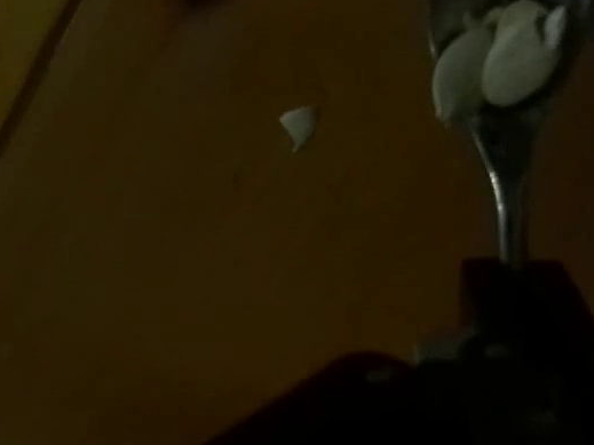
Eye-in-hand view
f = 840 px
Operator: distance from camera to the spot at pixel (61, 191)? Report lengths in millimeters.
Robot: 221 millimeters.
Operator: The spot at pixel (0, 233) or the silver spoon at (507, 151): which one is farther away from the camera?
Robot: The spot at pixel (0, 233).
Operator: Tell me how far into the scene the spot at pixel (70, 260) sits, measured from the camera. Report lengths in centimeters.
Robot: 23 centimeters.
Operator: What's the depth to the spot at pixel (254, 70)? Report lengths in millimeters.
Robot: 213 millimeters.
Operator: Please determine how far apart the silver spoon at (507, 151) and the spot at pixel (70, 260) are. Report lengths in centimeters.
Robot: 12 centimeters.
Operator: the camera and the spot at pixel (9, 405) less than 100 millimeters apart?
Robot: No.
